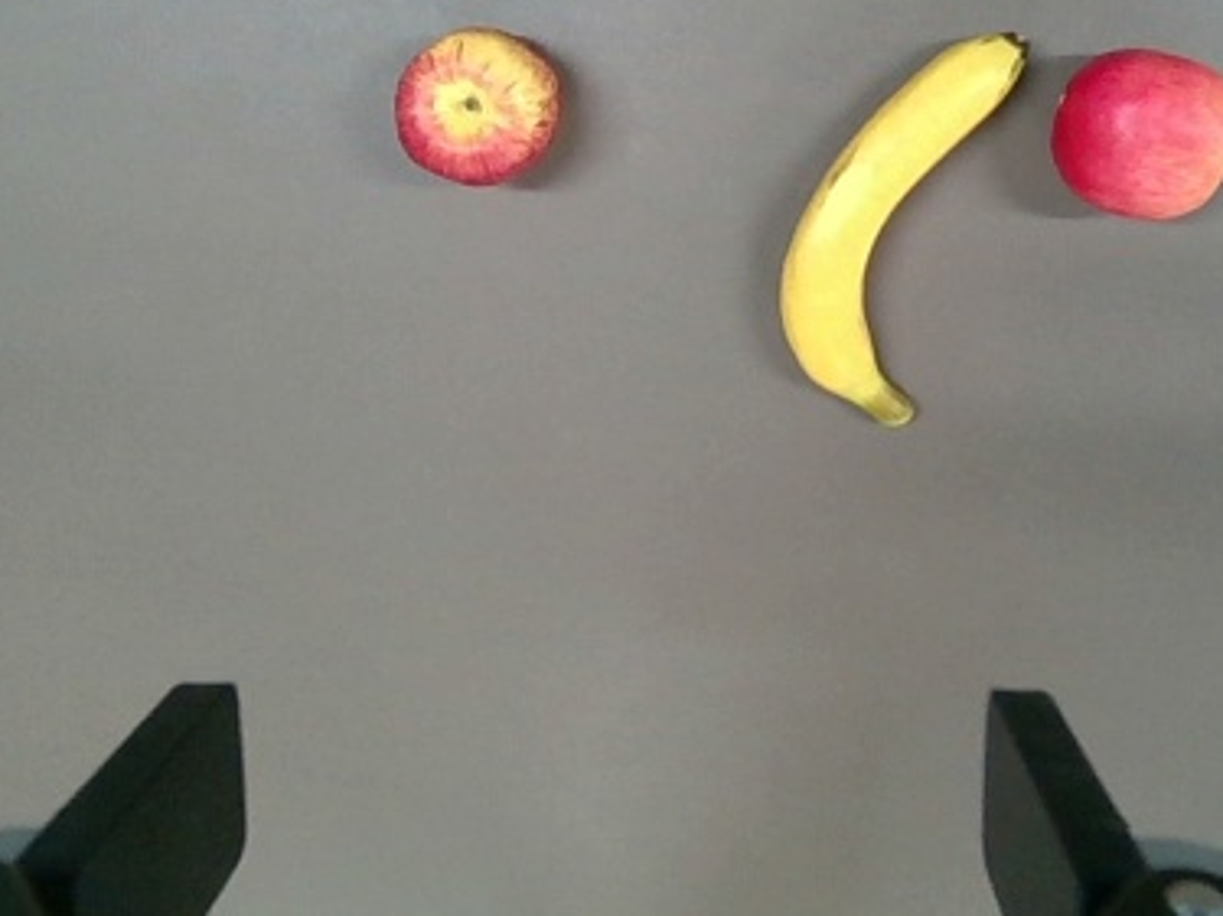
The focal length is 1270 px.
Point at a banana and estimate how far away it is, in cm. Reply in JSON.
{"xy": [953, 92], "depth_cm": 56.5}
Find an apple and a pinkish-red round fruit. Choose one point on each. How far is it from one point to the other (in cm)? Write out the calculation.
Apple: at (474, 109), depth ≈ 55.9 cm
Pinkish-red round fruit: at (1149, 141), depth ≈ 52.8 cm
Offset across the image ≈ 28.8 cm
Depth offset = 55.9 − 52.8 = 3.1 cm
Distance = √(offset across the image² + depth offset²) = √(28.8² + 3.1²) = 29.0 cm
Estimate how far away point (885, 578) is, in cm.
64.1
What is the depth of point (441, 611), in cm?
66.6
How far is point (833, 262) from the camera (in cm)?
57.9
